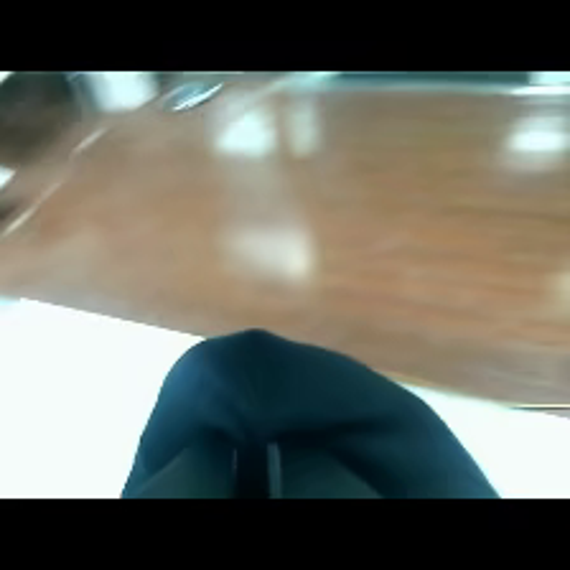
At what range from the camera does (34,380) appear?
81.0cm

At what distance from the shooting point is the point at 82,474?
0.710 m

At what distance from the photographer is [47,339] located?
2.791 ft

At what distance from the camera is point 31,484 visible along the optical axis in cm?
71.5
